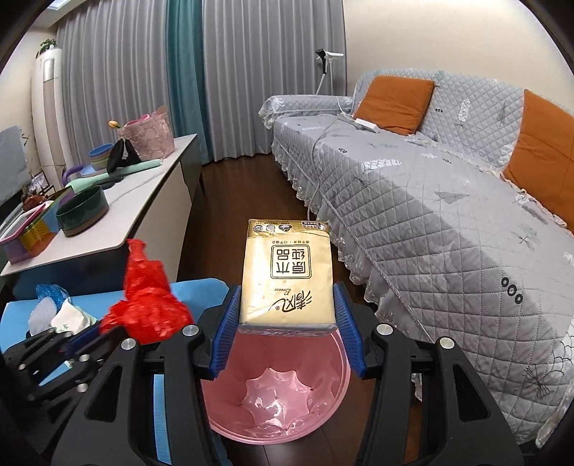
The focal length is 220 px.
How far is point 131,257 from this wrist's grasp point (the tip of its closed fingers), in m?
0.16

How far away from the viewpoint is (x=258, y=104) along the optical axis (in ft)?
5.86

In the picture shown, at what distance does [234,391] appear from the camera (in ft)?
1.25

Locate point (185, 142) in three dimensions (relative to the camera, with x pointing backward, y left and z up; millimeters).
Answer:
(-955, 510, 465)

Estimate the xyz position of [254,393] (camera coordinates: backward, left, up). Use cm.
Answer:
(-41.9, 7.7, -37.2)

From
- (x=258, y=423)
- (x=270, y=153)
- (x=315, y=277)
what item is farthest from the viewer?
(x=270, y=153)

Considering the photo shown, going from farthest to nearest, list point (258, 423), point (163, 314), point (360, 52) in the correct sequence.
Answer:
point (360, 52), point (258, 423), point (163, 314)

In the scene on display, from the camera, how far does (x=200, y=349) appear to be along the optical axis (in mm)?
71

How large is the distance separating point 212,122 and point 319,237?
81.23 inches

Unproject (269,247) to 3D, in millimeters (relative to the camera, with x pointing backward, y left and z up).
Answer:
(-131, 10, -7)

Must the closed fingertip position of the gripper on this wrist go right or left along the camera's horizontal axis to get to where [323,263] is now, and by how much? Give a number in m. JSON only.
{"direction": "right", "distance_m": 0.020}

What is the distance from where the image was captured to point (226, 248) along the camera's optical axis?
0.94 metres

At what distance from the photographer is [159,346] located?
0.227ft

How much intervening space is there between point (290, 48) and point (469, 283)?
2.25 metres

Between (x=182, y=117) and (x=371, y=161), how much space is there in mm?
1818

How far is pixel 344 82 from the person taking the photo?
1.77 m

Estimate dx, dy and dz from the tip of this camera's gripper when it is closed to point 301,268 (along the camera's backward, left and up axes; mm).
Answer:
(6, -7, 18)

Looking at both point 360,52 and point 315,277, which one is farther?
point 360,52

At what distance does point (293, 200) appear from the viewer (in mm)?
1266

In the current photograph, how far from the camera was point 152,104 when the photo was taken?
148.3 cm

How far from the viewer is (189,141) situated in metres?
0.97

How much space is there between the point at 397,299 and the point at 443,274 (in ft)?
0.55

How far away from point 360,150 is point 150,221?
2.002 feet

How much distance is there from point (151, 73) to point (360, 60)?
189.8cm

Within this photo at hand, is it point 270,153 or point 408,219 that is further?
point 270,153

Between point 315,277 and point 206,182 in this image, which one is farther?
point 206,182

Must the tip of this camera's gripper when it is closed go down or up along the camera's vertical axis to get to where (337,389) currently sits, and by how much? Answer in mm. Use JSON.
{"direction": "down", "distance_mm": 190}
